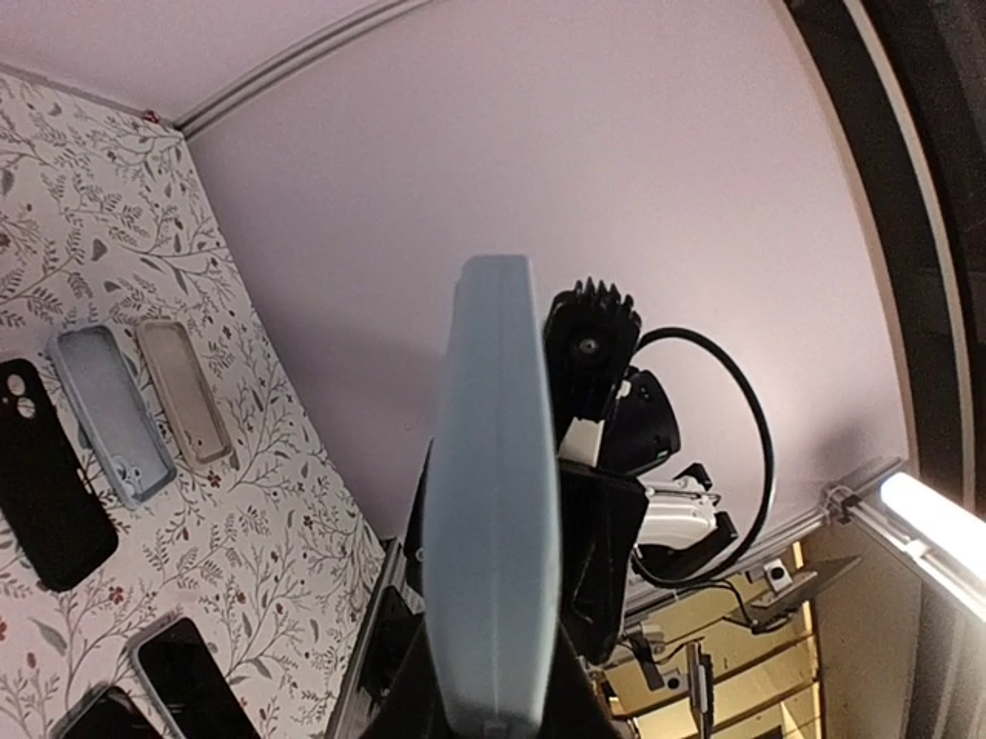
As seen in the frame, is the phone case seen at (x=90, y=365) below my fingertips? no
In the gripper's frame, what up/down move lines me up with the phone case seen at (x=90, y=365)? down 6.2 centimeters
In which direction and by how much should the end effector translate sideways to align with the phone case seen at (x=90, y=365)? left 32.3 centimeters
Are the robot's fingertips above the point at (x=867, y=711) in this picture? yes
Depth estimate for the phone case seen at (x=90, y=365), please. 34.1 centimeters
